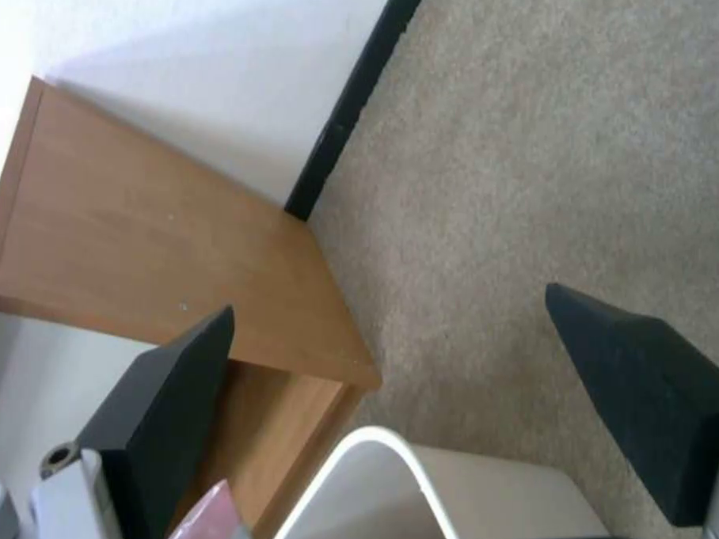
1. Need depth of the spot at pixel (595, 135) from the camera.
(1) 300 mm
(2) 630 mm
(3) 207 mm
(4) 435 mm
4
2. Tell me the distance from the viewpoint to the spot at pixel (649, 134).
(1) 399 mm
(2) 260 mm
1
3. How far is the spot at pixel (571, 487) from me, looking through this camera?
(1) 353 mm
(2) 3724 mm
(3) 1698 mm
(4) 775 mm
1
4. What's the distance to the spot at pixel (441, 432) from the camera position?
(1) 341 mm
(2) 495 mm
2
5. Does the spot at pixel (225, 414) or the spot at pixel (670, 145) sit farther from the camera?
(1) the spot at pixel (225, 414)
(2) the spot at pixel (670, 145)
1
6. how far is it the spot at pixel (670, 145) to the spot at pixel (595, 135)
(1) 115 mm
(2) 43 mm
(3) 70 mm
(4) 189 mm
3
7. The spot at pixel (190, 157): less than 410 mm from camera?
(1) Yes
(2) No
2
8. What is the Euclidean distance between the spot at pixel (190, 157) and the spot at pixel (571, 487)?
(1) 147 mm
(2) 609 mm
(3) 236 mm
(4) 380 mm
2
